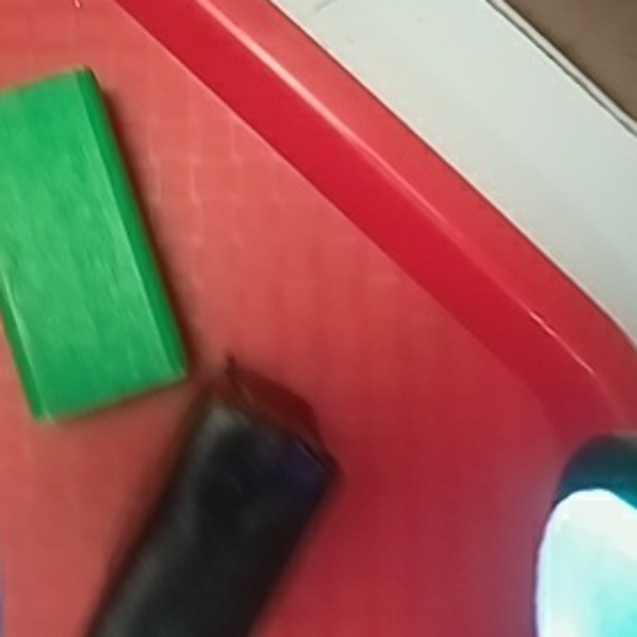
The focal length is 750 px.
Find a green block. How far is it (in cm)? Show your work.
Location: (92, 335)
Opposite edges: (12, 92), (115, 400)
Span in the image = √((115 − 12)² + (400 − 92)²) = 325 px
Real span ≈ 5.9 cm
Depth = focal length × real span ÷ span in the image = 750 × 5.9 ÷ 325 = 13.6 cm
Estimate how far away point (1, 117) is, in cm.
13.7
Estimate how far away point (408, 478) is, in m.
0.148
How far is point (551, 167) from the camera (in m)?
0.159
